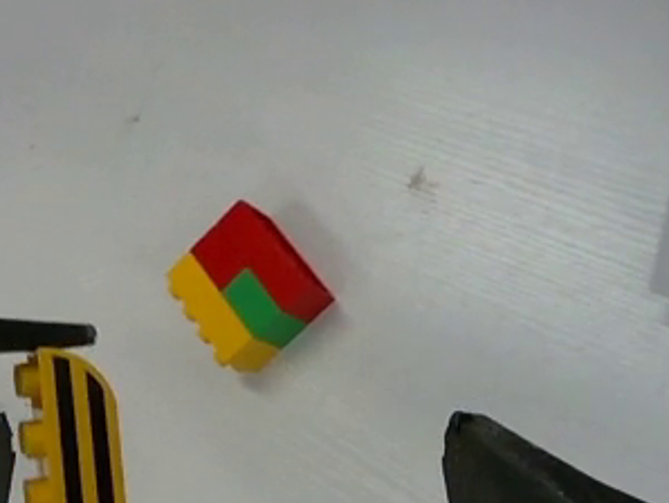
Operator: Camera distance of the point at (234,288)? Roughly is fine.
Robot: ~44 centimeters
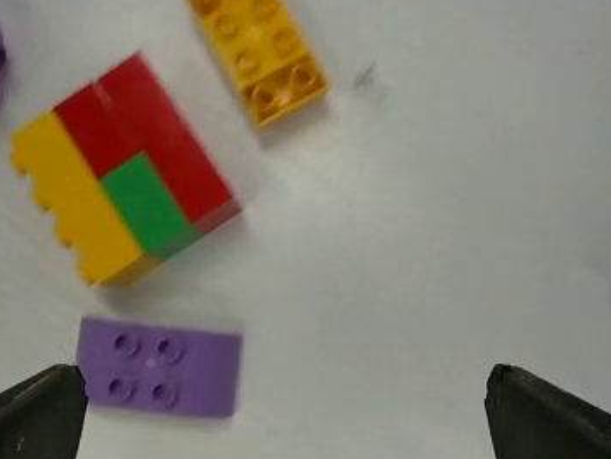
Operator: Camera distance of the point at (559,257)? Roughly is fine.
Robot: ~27 centimeters
